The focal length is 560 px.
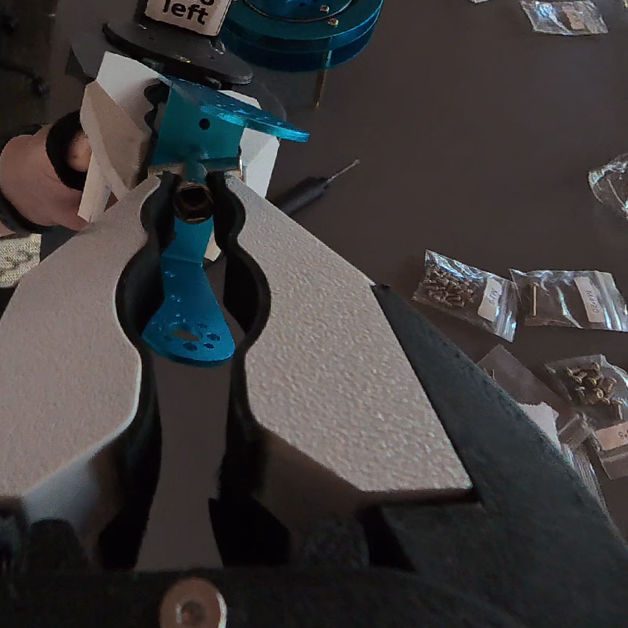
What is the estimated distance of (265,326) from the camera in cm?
8.9

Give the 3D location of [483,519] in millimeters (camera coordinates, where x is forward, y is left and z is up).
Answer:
(71, -17, -22)

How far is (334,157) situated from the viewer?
0.40 meters

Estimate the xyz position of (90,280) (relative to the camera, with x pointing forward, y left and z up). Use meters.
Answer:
(0.091, 0.039, 0.006)

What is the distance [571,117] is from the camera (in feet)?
1.47

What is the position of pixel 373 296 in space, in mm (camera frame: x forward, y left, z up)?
(98, -9, 4)

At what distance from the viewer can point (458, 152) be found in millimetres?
419

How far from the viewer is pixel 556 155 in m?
0.43

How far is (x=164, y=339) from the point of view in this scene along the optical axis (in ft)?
0.43

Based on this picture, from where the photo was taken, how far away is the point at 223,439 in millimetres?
316

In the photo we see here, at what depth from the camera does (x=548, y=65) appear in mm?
466

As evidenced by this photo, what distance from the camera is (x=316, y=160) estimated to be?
0.40 meters
